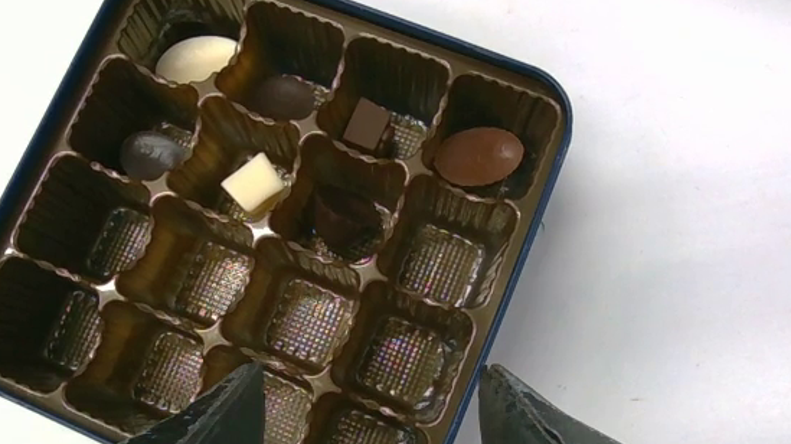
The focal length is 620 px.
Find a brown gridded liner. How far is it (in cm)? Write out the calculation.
Position in the image: (139, 290)
Opposite edges: (36, 145), (487, 334)
Apparent size = √((487 − 36)² + (334 − 145)²) = 489 px
Actual size ≈ 18.0 cm
Distance from the camera = focal length × actual size ÷ apparent size = 620 × 18.0 ÷ 489 = 22.8 cm
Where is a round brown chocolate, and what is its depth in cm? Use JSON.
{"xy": [479, 156], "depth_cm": 25.7}
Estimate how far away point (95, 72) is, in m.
0.238
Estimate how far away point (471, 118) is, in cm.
25.4
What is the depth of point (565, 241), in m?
0.272
